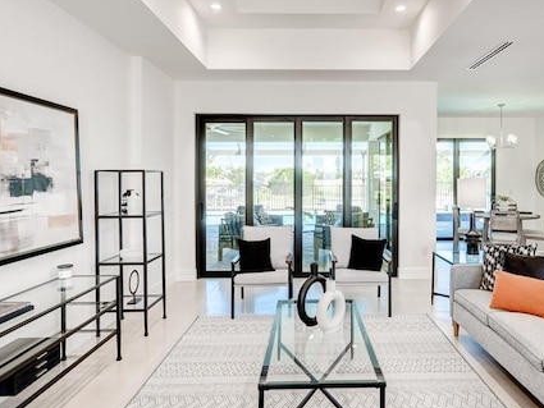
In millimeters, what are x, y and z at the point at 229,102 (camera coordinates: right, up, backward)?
(-556, 1391, -5495)

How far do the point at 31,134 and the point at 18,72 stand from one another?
42cm

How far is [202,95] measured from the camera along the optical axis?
5.53 meters

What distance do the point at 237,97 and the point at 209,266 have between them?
240cm

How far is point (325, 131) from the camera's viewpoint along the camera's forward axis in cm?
547

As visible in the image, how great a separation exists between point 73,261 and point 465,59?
4329mm

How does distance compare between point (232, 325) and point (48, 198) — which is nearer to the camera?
point (48, 198)

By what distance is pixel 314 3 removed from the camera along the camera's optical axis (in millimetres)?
4075

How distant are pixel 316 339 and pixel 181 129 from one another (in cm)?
389

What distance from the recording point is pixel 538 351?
6.89 feet

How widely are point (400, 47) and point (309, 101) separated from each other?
4.56ft

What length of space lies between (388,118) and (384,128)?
16 cm

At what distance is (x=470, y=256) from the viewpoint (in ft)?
13.7

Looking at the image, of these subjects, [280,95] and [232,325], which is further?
[280,95]

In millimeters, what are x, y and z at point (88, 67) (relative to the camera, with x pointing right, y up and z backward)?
(-1578, 1207, -3669)

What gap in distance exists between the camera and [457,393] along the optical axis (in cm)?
247

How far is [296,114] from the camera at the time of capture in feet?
17.8

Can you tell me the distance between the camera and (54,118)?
3.17 metres

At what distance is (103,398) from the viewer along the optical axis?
2763 millimetres

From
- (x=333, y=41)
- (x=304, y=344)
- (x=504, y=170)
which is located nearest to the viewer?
(x=304, y=344)

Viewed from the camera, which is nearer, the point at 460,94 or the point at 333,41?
the point at 333,41

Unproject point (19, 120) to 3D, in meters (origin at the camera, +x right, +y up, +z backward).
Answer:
(-1.63, 0.55, -2.83)

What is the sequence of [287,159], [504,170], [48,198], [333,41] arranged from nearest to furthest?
[48,198], [333,41], [287,159], [504,170]
